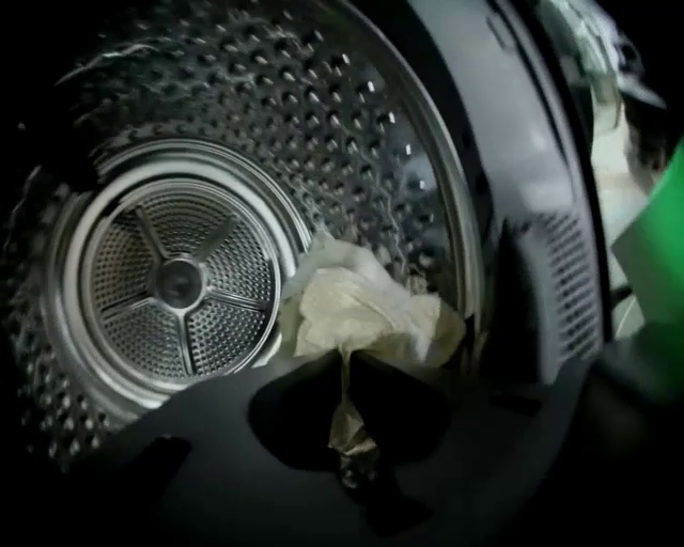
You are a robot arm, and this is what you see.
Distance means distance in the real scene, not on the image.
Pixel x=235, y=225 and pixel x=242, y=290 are 14.0 centimeters apart.
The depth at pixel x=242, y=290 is 31.1 centimeters.
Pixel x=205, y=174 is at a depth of 24.1 centimeters.
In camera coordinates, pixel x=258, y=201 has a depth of 32.0 centimeters.
